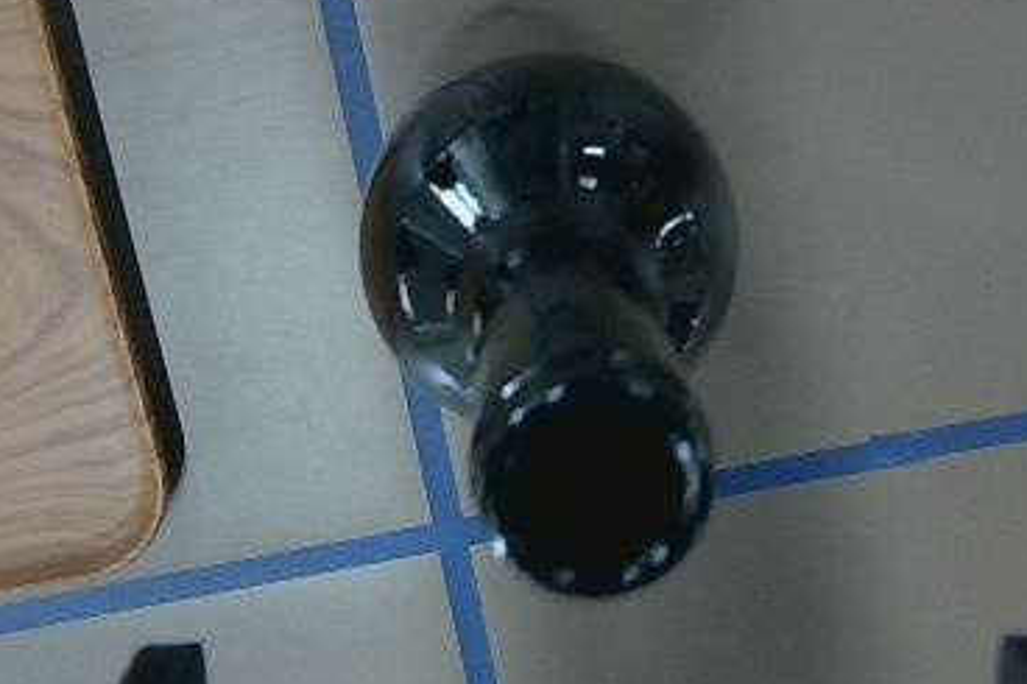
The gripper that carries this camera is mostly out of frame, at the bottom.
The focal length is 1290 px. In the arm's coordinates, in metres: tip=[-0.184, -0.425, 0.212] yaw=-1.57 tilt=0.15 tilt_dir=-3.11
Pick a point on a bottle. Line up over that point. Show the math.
Bottle: at (587, 328)
Going straight down, the gripper lands at: (572, 518)
Offset right in the picture: about 0.004 m
Offset up in the picture: about 0.025 m
Picture right, in the arm's axes = (cos(yaw), sin(yaw)) = (cos(-1.57), sin(-1.57)) = (0.001, -1.000)
Picture up, in the arm's axes = (-sin(yaw), cos(yaw)) = (1.000, 0.001)
Move = offset right * picture right + offset up * picture up = 0.004 * (0.001, -1.000) + 0.025 * (1.000, 0.001) = (0.025, -0.004) m
New position = tip + move = (-0.184, -0.425) + (0.025, -0.004) = (-0.159, -0.429) m
Length of the move = sqrt(0.025^2 + (-0.004)^2) = 0.025 m
Lined up to begin with (within 0.02 m)? 0.025 >= 0.02, so no
